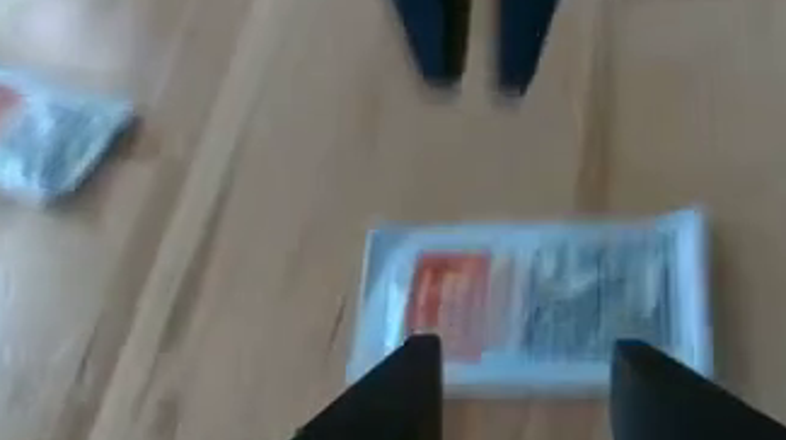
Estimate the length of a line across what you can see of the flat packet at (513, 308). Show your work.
True size ≈ 6.5 cm
Opposite edges: (353, 317), (708, 299)
Size in pixels = sqrt((708 - 353)^2 + (317 - 299)^2) = 355 px
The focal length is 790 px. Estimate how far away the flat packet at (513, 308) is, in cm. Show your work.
Depth = focal length * true size / size in pixels = 790 * 6.5 / 355 = 14.5 cm
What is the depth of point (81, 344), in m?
0.162
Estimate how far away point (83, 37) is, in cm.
21.4
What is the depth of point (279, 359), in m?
0.150
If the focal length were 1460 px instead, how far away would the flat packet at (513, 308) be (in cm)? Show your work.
Depth = focal length * true size / size in pixels = 1460 * 6.5 / 355 = 26.7 cm
